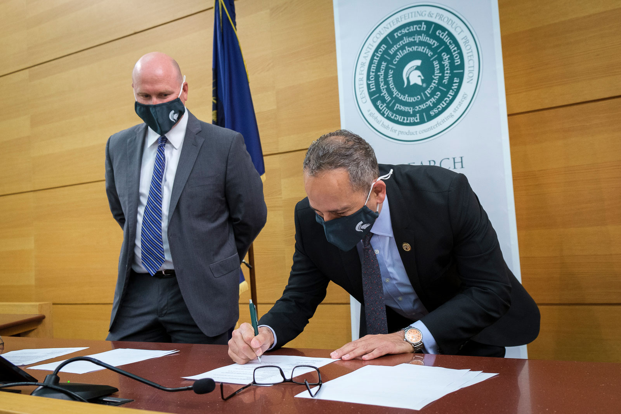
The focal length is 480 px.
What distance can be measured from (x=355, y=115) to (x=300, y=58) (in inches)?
29.7

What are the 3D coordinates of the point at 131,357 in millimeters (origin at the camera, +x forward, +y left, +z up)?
(1313, 489, -411)

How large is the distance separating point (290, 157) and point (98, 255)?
1.78 metres

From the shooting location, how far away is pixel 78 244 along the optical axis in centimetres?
376

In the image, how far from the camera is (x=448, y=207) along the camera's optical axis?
1473 mm

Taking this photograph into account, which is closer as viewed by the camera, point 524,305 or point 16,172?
point 524,305

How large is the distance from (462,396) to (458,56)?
1.73 metres

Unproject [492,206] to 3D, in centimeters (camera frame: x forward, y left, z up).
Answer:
(204, -77, 0)

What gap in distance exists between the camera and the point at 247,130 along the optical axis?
2.65 meters

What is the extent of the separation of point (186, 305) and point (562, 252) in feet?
5.56

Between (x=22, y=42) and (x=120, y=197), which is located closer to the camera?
(x=120, y=197)

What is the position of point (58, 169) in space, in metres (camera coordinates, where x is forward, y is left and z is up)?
(3.87, 2.03, 0.30)

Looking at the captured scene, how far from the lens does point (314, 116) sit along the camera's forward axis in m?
2.89

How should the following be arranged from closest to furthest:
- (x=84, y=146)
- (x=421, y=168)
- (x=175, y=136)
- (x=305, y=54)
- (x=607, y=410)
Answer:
(x=607, y=410)
(x=421, y=168)
(x=175, y=136)
(x=305, y=54)
(x=84, y=146)

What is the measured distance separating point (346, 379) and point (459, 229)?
0.68 meters

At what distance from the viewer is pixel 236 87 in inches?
105

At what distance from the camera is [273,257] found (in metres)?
3.04

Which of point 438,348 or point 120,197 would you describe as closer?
point 438,348

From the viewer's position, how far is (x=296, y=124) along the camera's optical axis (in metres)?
2.96

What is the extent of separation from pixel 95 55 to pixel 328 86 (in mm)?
2045

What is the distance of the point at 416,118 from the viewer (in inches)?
88.7

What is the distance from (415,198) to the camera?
153 cm

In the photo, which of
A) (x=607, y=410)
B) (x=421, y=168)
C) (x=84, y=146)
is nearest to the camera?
(x=607, y=410)
